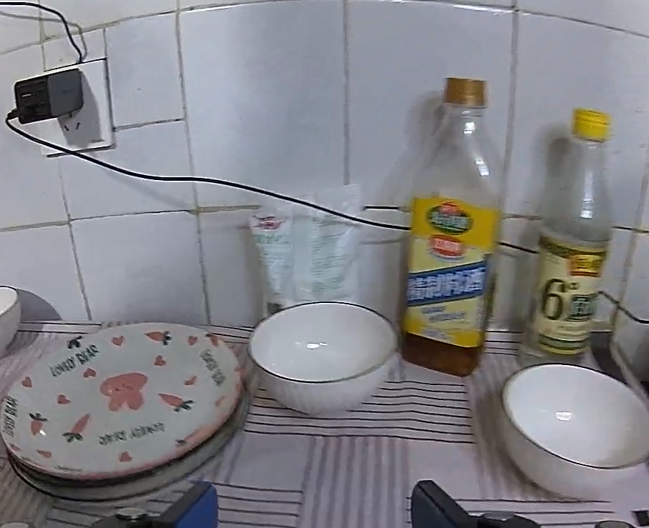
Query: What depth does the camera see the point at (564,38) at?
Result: It's roughly 42.8 cm from the lens.
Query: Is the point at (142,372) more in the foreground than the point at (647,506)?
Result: no
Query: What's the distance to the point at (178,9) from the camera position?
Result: It's about 44.5 cm away.
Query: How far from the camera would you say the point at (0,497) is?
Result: Roughly 32.5 cm from the viewpoint.
